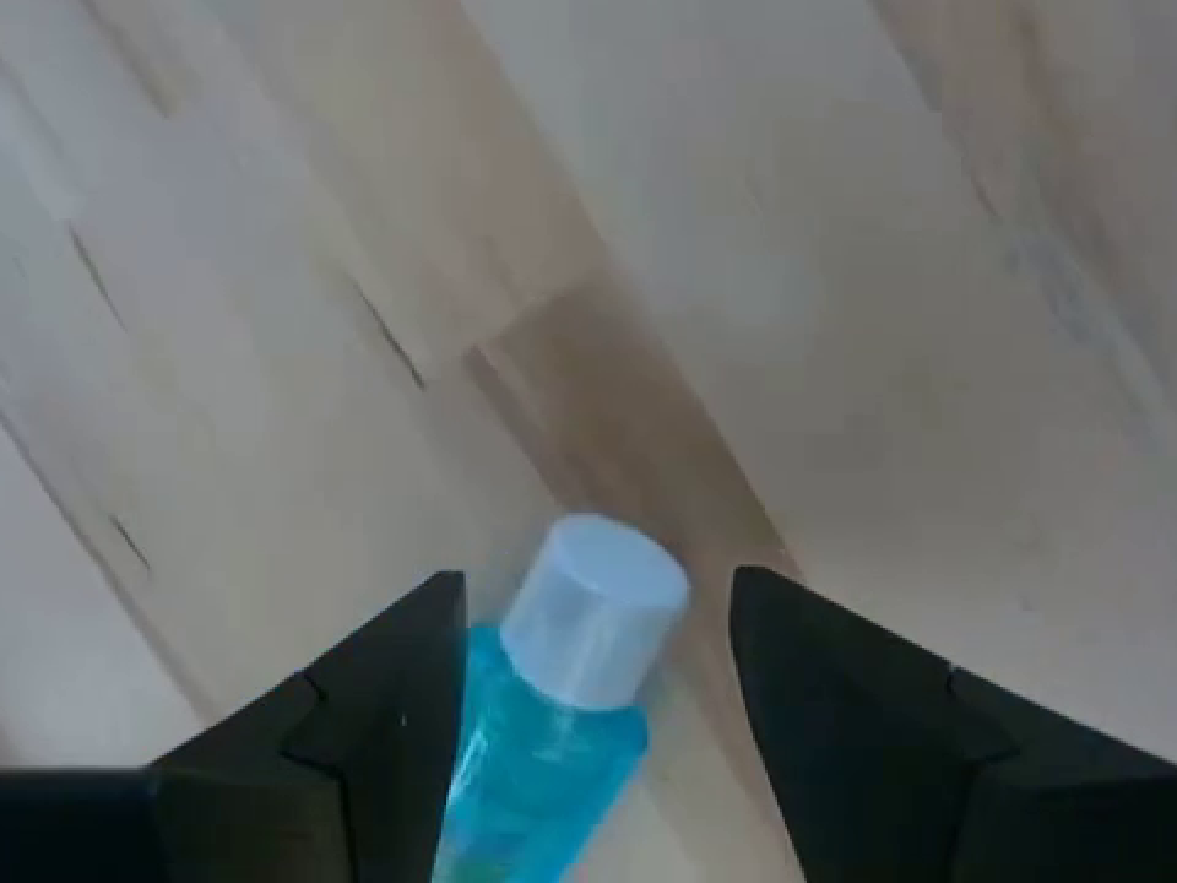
Query: For my lab report, what is the width of the white cap located at (592, 602)? A rough figure will do.
Result: 2 cm
Query: Report the depth value at the small blue white-capped bottle located at (560, 663). A rough figure will do.
Result: 12 cm
